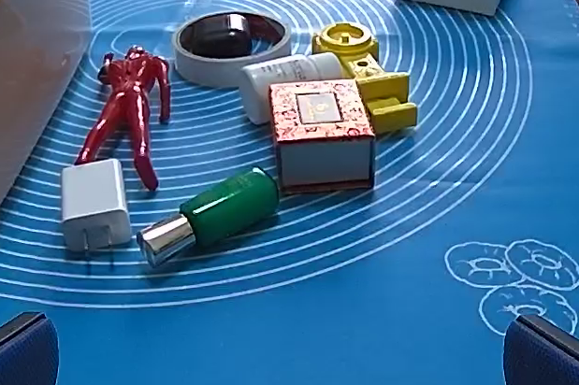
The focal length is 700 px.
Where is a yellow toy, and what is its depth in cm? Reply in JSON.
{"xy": [349, 41], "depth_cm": 48.1}
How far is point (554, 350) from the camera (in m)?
0.11
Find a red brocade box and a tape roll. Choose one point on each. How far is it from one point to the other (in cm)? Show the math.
Red brocade box: at (323, 134), depth ≈ 36.8 cm
Tape roll: at (203, 71), depth ≈ 47.5 cm
Difference across the image ≈ 9.1 cm
Depth difference = 47.5 - 36.8 = 10.7 cm
Distance = sqrt(difference across the image^2 + depth difference^2) = sqrt(9.1^2 + 10.7^2) = 14.0 cm
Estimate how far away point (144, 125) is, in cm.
40.8
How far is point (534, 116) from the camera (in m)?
0.44
